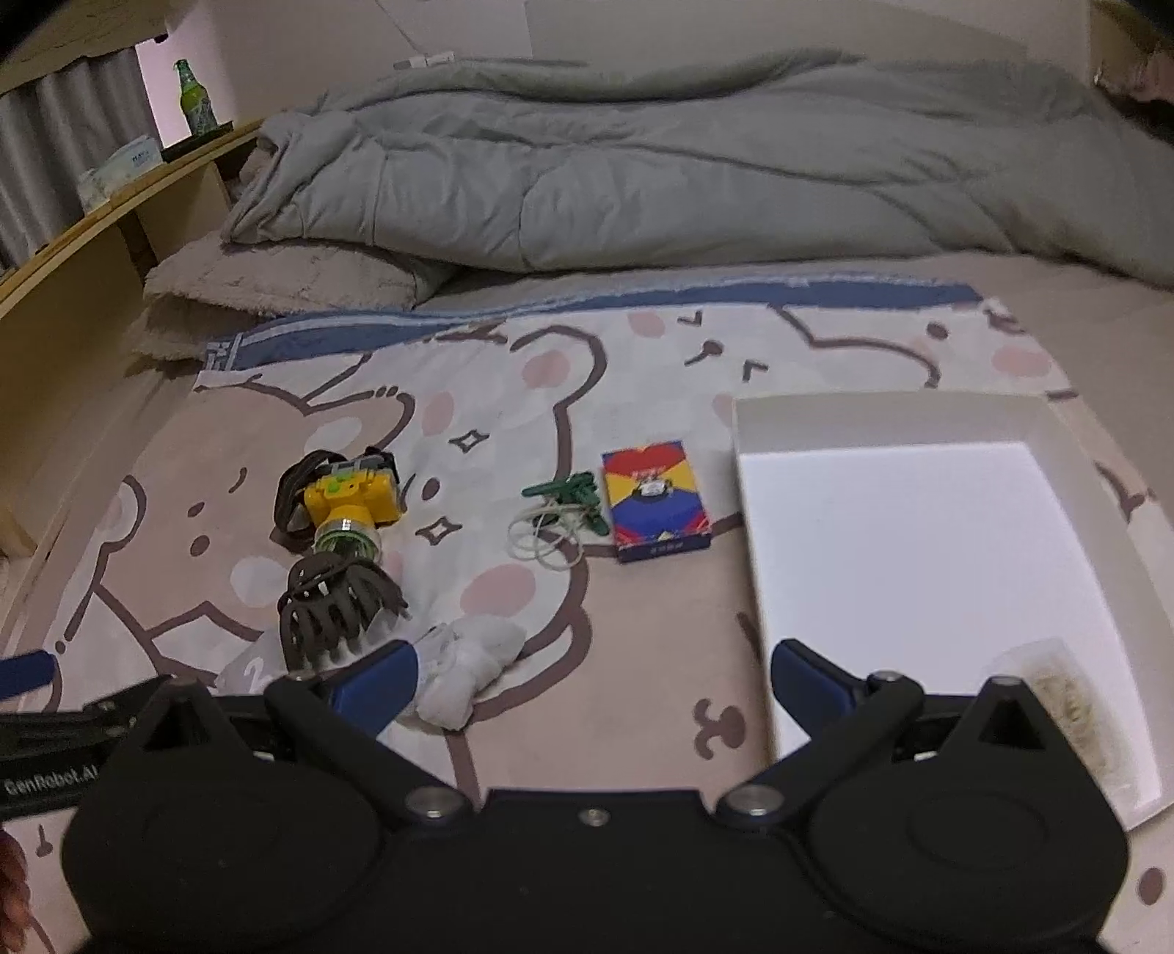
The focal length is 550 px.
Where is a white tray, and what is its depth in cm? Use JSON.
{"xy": [919, 528], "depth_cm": 32.1}
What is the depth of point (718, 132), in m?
0.591
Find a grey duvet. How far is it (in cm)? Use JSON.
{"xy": [659, 169], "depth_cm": 59.8}
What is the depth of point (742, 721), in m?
0.263
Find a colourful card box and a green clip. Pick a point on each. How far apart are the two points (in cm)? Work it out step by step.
Colourful card box: at (652, 508), depth ≈ 35.0 cm
Green clip: at (580, 491), depth ≈ 37.1 cm
Difference in the image plane ≈ 4.9 cm
Depth difference = 37.1 − 35.0 = 2.1 cm
Total distance = √(difference in the image plane² + depth difference²) = √(4.9² + 2.1²) = 5.3 cm
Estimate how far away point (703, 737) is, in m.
0.261
